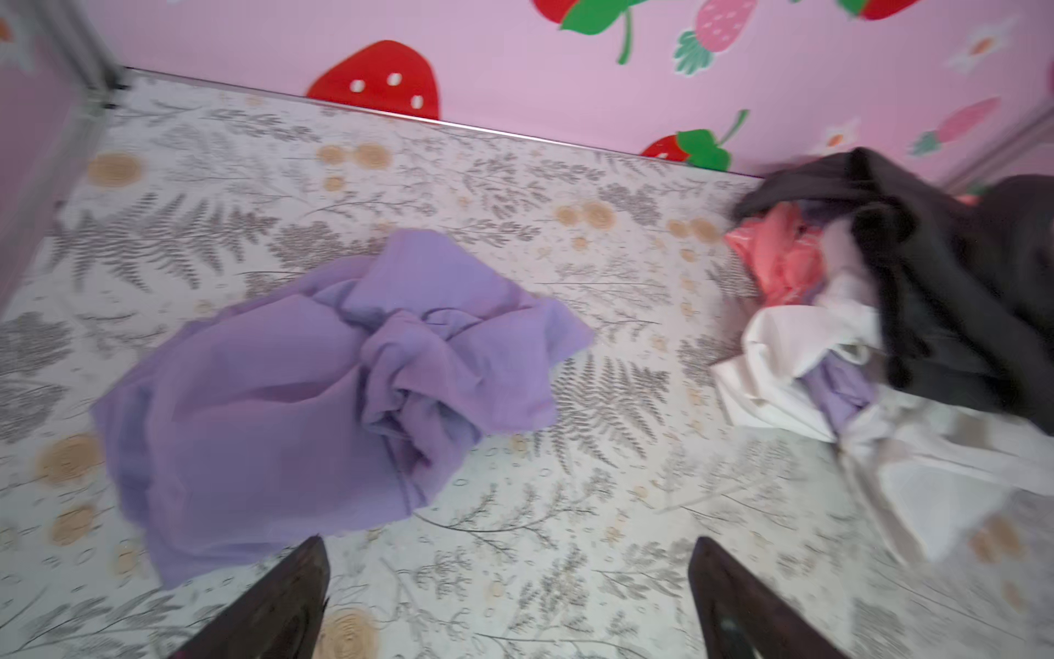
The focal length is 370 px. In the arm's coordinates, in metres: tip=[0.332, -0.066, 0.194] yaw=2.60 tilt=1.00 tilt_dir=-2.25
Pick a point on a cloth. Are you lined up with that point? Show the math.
Cloth: pixel (302, 417)
Going straight down, the gripper lands at: (454, 566)
Error right in the picture ≈ -0.094 m
Error up in the picture ≈ 0.069 m
Picture right, in the arm's axes = (cos(yaw), sin(yaw)) = (cos(2.60), sin(2.60)) = (-0.857, 0.516)
Picture up, in the arm's axes = (-sin(yaw), cos(yaw)) = (-0.516, -0.857)
Move = error right * picture right + error up * picture up = -0.094 * (-0.857, 0.516) + 0.069 * (-0.516, -0.857) = (0.045, -0.108) m
Target = tip + move = (0.332, -0.066) + (0.045, -0.108) = (0.377, -0.174) m
Distance to move = sqrt(0.045^2 + (-0.108)^2) = 0.117 m
Lined up (within 0.02 m)? 0.117 >= 0.02, so no
